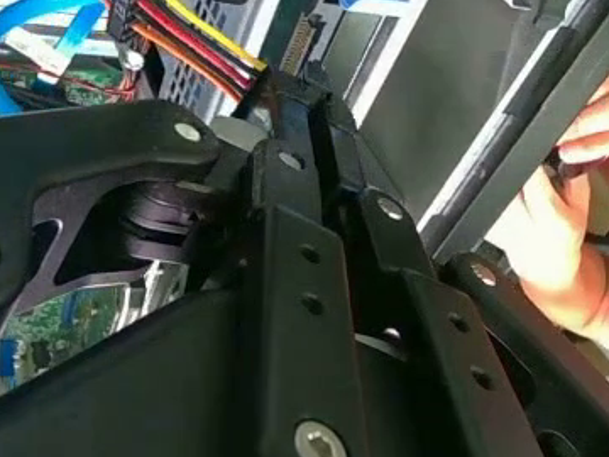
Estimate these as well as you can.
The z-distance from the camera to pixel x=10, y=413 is 2.4 inches.
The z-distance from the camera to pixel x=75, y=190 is 3.5 inches.
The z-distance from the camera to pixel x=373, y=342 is 3.8 inches.
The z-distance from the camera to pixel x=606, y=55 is 7.7 inches.
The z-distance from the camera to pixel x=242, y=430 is 2.6 inches.
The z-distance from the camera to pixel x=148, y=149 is 3.9 inches.
